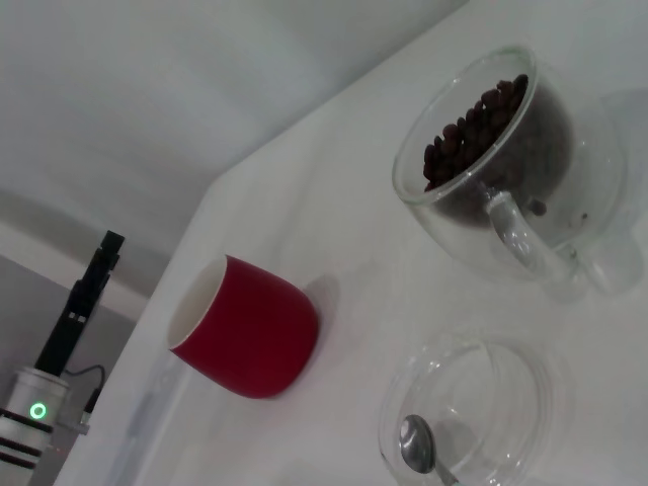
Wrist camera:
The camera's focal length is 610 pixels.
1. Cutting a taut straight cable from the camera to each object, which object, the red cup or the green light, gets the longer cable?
the green light
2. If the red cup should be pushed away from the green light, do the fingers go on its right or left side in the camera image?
left
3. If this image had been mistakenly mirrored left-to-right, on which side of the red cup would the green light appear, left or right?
right
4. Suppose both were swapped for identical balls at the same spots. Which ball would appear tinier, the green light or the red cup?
the green light
